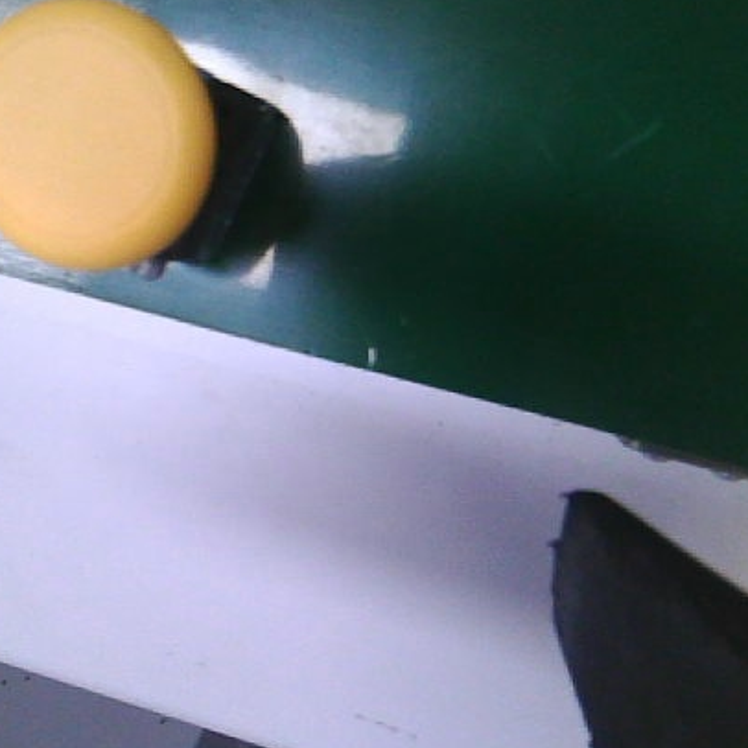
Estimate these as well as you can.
**Question:** The yellow button, relative to the gripper: left side or right side?
**Answer:** left

**Question:** How far is the yellow button beyond where the jaws currently end, along the gripper axis, in centimetres? Digits only.
**Answer:** 1.6

**Question:** What's the gripper-frame vertical offset between the gripper's line and the yellow button, in centimetres? Digits only. Use signs: + is down.
**Answer:** -5.6

